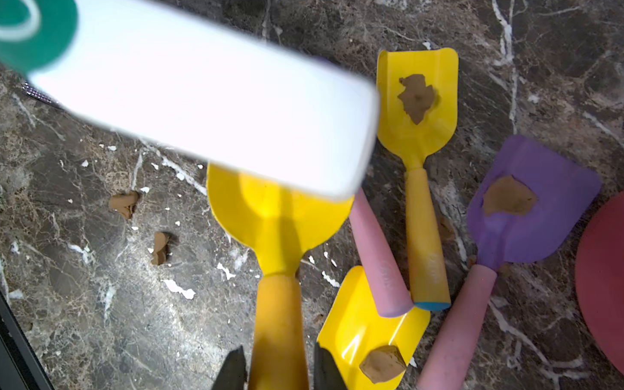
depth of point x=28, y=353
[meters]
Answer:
Roughly 0.230 m from the viewpoint.
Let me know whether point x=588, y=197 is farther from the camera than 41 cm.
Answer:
Nope
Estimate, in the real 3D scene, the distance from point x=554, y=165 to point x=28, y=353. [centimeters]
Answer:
approx 47.2 cm
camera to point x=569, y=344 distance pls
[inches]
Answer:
Estimated at 10.0 in.
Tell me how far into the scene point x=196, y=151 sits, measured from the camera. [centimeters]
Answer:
The depth is 6.7 cm.
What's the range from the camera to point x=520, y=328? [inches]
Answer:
Looks like 10.0 in.
